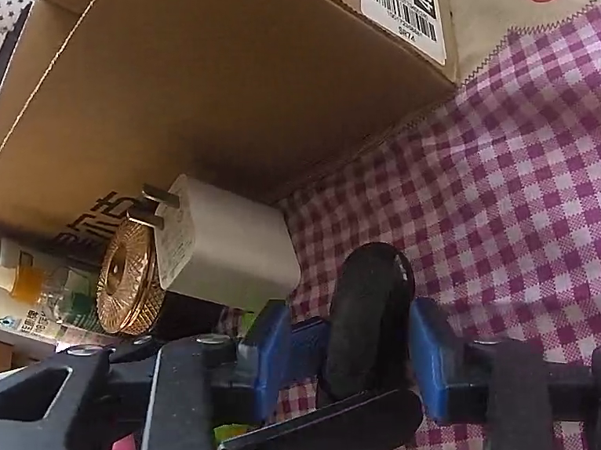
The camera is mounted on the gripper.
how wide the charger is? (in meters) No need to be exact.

0.05 m

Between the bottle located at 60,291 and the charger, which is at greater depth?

the bottle

